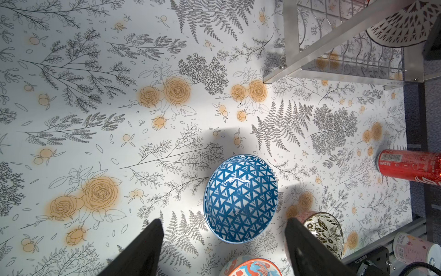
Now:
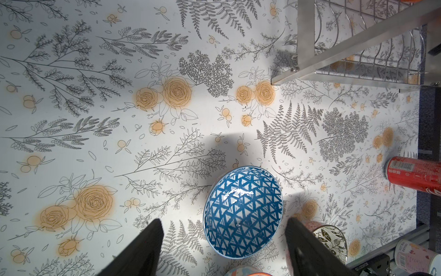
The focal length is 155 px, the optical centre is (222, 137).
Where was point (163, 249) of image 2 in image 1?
[166, 239]
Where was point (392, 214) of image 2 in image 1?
[387, 206]
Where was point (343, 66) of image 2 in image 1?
[328, 65]
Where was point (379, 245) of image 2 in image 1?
[377, 237]
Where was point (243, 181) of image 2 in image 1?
[240, 172]
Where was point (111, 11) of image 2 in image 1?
[118, 19]
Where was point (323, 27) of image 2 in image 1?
[308, 31]
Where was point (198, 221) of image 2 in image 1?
[199, 211]
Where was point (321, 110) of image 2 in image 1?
[311, 106]
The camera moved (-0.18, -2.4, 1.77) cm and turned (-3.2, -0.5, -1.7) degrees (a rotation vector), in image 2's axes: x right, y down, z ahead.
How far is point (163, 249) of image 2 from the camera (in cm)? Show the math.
Same point in image 1: (166, 239)
Lens distortion: small, but non-square pixels can throw off triangulation
Estimated depth ~ 23.0 cm
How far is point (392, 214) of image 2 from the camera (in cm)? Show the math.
Same point in image 1: (387, 206)
Lens distortion: small, but non-square pixels can throw off triangulation
Estimated depth ~ 41.1 cm
